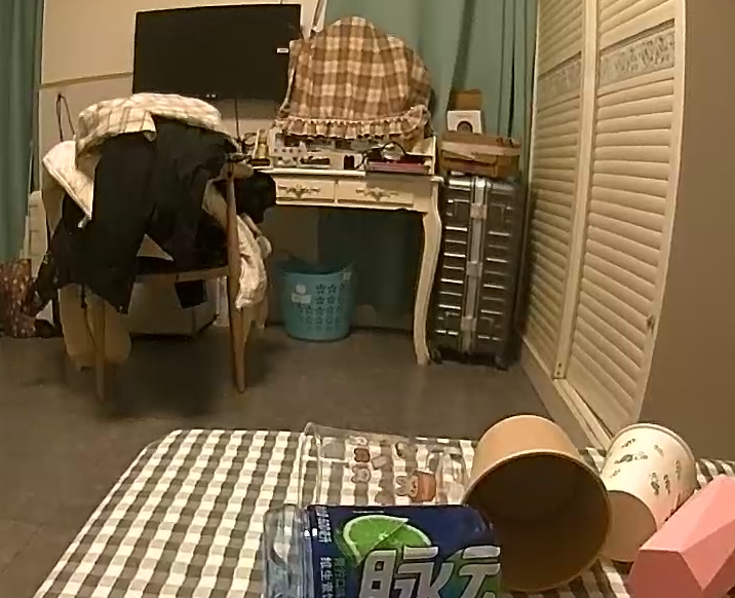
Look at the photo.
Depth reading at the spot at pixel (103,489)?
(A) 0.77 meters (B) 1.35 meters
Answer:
B
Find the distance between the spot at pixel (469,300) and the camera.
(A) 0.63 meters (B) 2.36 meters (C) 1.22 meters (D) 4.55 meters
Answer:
B
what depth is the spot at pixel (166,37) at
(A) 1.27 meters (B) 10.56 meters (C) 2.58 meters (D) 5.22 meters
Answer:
C
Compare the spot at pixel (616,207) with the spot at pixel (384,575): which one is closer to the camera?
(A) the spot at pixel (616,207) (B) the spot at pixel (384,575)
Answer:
B
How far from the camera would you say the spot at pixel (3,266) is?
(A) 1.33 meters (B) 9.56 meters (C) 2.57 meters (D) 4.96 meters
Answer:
C
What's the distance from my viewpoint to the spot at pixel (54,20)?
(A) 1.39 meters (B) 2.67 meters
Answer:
B
